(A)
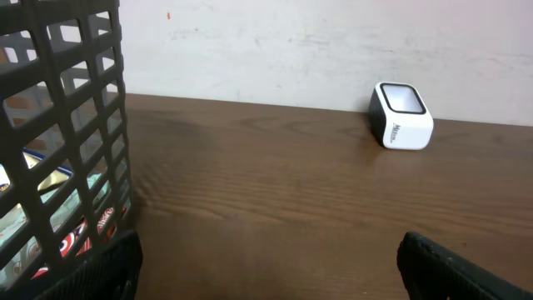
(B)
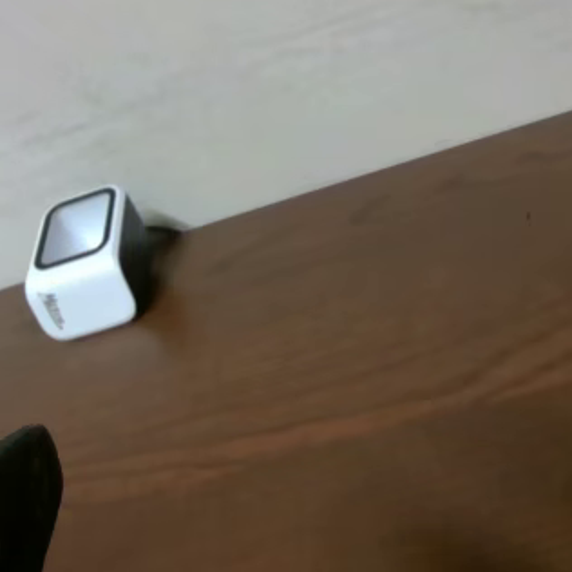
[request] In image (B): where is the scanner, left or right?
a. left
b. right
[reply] a
